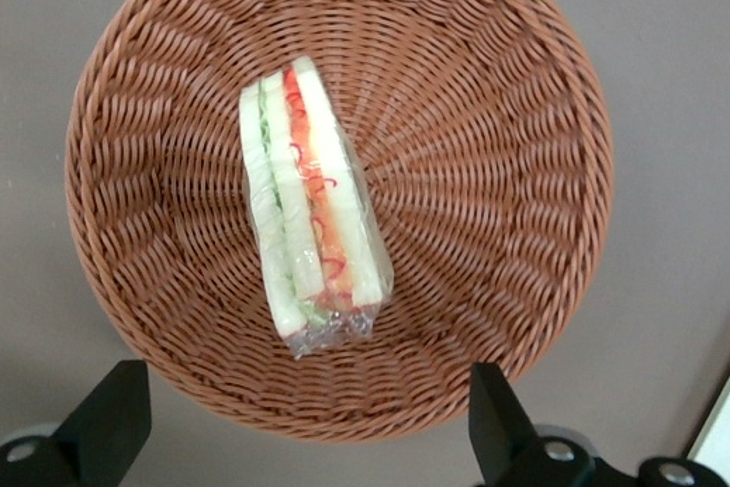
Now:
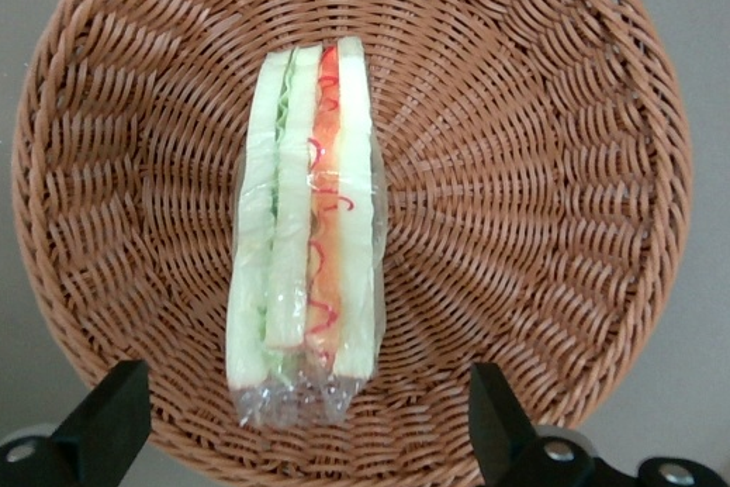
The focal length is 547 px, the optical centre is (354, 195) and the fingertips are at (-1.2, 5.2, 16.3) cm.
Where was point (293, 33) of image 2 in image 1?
[256, 67]
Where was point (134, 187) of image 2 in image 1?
[168, 227]
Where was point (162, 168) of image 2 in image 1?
[186, 205]
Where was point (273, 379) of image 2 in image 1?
[310, 321]
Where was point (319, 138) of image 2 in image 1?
[298, 141]
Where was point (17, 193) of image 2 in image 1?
[82, 254]
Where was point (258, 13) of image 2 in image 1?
[225, 60]
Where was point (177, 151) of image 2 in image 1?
[194, 188]
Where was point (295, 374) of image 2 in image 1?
[325, 312]
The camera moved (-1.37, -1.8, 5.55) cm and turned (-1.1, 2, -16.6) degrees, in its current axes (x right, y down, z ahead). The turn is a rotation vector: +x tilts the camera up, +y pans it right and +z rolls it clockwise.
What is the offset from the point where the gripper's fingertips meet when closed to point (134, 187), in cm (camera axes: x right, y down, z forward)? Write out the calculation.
Same point in image 1: (168, 227)
Lens distortion: small
Corrected for the turn = (168, 227) rotated by (1.1, -2, 16.6) degrees = (147, 159)
Shift in y = 159 - 187 = -28 px
Pixels from centre = 159 - 195 = -36 px
Depth = (focal length * move down - pixels from centre * move ahead) / shift = (547 * (-1.8) - (-36) * 5.55) / (-28) = (-984.6 - (-199.8)) / (-28) = -784.8 / (-28) = 28.0 cm
Right of the camera = (x - centre x) * depth / focal length = (134 - 354) * 28.0 / 547 = -11.3 cm
Down from the camera = (y - centre y) * depth / focal length = (187 - 195) * 28.0 / 547 = -0.4 cm
Offset = (right, down, depth) - fingertips = (-11.3, -0.4, 28.0) - (-1.2, 5.2, 16.3) = (-10.1, -5.6, 11.7) cm
Between the fingers? no
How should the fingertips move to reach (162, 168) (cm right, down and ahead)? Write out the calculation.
Same point in image 1: (186, 205)
Lens distortion: small
Corrected for the turn = (186, 205) rotated by (1.1, -2, 16.6) degrees = (171, 143)
Shift in y = 143 - 168 = -25 px
Pixels from centre = 143 - 195 = -52 px
Depth = (focal length * move down - pixels from centre * move ahead) / shift = (547 * (-1.8) - (-52) * 5.55) / (-25) = (-984.6 - (-288.6)) / (-25) = -696 / (-25) = 27.8 cm
Right of the camera = (x - centre x) * depth / focal length = (162 - 354) * 27.8 / 547 = -9.8 cm
Down from the camera = (y - centre y) * depth / focal length = (168 - 195) * 27.8 / 547 = -1.4 cm
Offset = (right, down, depth) - fingertips = (-9.8, -1.4, 27.8) - (-1.2, 5.2, 16.3) = (-8.6, -6.6, 11.5) cm
Between the fingers? no
